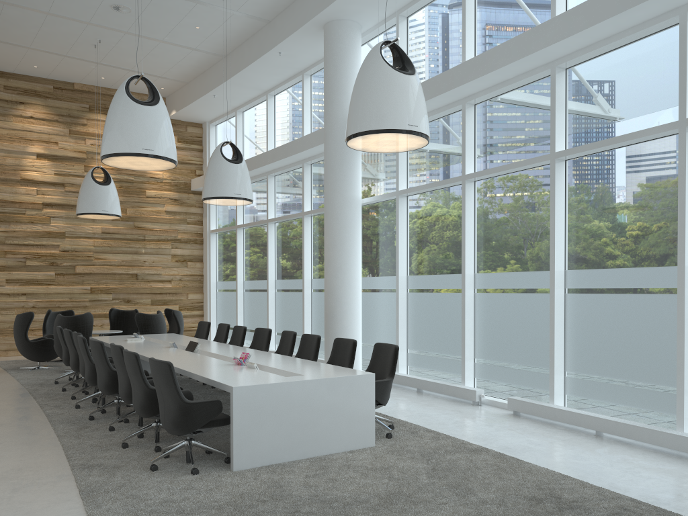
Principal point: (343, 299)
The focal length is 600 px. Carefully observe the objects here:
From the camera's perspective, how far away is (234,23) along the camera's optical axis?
11.5 m

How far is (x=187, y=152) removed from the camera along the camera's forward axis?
53.2 ft

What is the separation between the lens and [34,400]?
846 cm

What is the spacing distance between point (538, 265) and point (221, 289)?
1037 centimetres

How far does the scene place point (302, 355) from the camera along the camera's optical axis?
8023 mm

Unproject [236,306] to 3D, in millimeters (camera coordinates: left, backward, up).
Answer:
(2801, -15474, -193)

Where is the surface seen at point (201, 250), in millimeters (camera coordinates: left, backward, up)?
(3938, -16434, 1352)

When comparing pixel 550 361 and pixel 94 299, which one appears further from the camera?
pixel 94 299

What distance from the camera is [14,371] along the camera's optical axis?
37.6 feet

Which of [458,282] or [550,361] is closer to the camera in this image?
[550,361]

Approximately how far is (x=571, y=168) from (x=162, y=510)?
578 centimetres

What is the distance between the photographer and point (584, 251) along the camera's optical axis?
693 cm

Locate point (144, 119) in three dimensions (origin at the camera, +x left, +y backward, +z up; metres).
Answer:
(2.28, -6.82, 2.05)

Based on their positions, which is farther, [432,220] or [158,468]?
[432,220]

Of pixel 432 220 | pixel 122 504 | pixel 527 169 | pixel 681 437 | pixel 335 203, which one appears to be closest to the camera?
pixel 122 504

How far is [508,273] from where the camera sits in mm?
7984

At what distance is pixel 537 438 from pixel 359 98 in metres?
3.96

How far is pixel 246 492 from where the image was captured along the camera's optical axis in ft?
15.0

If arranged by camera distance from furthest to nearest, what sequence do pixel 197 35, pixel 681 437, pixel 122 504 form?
pixel 197 35 → pixel 681 437 → pixel 122 504

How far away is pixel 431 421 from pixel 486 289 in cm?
225

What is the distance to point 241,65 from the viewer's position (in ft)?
40.9

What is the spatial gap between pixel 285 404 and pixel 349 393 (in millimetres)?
692

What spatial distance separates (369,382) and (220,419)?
1.50 m
